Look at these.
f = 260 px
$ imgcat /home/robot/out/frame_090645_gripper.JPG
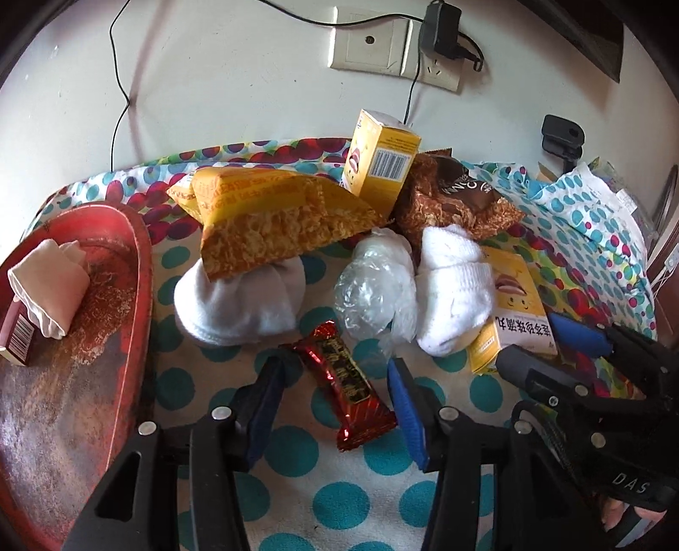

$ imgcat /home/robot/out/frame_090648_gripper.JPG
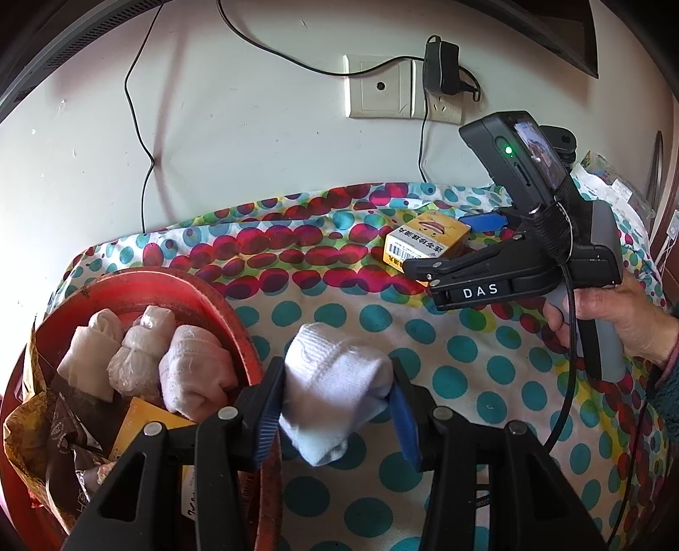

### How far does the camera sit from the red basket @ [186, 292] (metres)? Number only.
0.180

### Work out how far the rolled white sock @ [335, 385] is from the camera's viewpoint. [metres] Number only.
0.092

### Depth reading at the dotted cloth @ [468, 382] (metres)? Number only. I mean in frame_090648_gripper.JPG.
0.150

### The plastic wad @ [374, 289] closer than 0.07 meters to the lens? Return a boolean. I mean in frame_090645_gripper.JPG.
False

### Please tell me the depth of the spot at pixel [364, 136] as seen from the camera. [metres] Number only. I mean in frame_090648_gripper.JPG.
0.301

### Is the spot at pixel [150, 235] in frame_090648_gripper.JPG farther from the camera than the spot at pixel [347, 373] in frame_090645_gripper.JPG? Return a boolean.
True

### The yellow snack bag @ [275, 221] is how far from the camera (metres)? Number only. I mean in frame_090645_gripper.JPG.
0.114

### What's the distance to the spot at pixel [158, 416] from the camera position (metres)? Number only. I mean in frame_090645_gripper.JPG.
0.095

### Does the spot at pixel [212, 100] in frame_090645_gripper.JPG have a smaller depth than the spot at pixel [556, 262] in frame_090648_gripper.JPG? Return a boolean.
False

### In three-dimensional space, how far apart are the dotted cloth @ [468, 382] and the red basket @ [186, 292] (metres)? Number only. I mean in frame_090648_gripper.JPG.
0.217

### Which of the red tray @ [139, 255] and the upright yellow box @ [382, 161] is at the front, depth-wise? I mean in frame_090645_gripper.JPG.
red tray

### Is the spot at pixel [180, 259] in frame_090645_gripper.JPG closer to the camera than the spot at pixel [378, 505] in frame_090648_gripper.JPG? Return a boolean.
False

